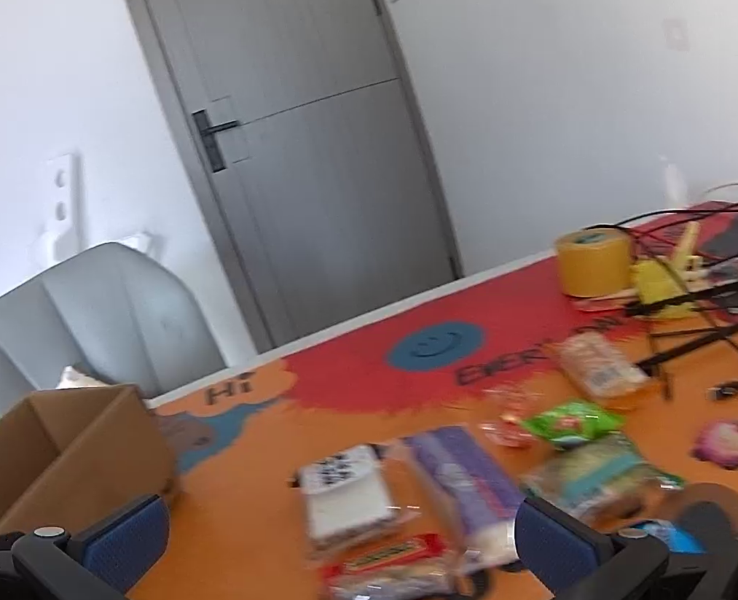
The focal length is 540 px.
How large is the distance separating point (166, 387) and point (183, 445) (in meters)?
0.58

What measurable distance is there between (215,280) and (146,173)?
0.48 metres

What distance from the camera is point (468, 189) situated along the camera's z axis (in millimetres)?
1843

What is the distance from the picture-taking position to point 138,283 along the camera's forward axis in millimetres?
997

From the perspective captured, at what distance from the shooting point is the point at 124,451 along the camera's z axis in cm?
34.5

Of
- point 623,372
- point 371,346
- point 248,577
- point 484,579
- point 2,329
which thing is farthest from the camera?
point 2,329

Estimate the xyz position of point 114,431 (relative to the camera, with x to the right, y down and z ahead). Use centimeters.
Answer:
(-17.6, 8.8, 34.1)

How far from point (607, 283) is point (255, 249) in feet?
5.36

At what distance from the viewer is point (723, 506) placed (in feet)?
0.79

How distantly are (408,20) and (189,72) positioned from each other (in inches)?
30.82

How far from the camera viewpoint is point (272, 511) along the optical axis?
35.7cm

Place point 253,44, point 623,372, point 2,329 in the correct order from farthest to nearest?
1. point 253,44
2. point 2,329
3. point 623,372

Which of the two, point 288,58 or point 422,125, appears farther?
point 422,125

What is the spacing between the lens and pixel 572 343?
1.327 feet

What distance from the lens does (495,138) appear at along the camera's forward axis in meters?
1.50

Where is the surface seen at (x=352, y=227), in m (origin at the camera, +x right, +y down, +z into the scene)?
(-0.059, -0.277, 2.063)

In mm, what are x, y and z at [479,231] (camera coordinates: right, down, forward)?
(385, -243, 1873)

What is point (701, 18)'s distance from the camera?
2.056 feet

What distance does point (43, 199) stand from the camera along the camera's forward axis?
5.676 ft

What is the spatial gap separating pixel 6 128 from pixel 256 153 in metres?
0.97

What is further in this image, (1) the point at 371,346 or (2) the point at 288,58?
(2) the point at 288,58

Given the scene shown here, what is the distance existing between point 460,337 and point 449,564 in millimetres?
295

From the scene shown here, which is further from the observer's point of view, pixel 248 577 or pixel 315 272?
pixel 315 272
